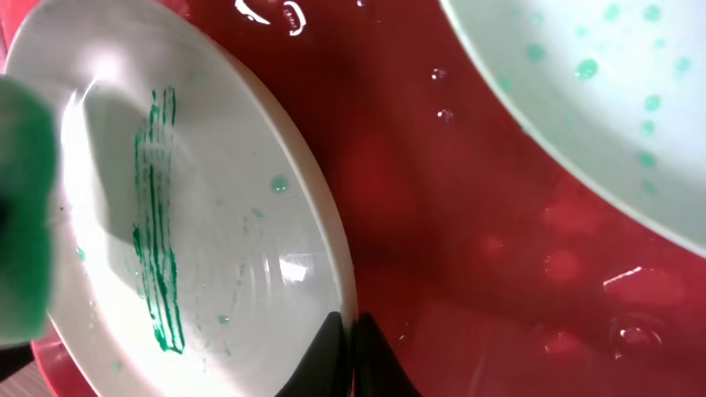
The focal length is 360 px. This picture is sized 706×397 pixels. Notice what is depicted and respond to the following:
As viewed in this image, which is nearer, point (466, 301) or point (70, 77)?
point (466, 301)

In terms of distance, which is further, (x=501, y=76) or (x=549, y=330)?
(x=549, y=330)

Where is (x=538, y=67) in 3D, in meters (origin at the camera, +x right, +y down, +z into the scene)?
(0.038, -0.026, 0.072)

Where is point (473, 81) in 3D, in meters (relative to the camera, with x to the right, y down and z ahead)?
(0.030, -0.029, 0.088)

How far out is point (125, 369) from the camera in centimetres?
18.0

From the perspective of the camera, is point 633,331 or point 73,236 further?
point 73,236

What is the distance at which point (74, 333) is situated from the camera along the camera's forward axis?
0.602 ft

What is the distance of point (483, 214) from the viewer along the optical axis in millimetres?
94

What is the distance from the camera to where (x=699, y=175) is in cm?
6.8

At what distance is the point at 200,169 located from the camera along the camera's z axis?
0.426 feet

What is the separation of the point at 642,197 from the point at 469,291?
0.048 metres

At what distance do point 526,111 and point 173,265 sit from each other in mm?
143

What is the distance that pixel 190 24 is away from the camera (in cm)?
11.4

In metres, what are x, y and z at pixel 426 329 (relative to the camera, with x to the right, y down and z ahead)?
(0.023, 0.040, 0.109)

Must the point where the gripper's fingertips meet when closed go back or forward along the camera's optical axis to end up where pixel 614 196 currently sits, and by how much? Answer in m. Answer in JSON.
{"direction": "back", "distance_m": 0.029}

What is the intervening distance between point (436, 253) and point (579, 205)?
3.7cm

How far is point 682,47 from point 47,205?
220 millimetres

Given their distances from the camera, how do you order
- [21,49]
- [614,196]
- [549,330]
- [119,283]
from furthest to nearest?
[119,283], [21,49], [549,330], [614,196]

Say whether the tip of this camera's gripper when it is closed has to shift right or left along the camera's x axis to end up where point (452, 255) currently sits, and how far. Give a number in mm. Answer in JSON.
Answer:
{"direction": "right", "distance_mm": 29}

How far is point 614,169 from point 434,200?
4.2cm

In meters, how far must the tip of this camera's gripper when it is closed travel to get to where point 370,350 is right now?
0.025

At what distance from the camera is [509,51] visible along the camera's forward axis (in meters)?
0.071

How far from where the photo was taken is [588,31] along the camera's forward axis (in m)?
0.071

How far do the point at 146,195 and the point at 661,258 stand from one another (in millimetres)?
169

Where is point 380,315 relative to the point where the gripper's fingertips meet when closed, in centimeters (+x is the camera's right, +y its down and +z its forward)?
(1.0, 0.3, 2.0)

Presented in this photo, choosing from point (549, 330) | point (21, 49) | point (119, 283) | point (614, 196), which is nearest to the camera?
point (614, 196)

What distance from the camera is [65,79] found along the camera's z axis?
148mm
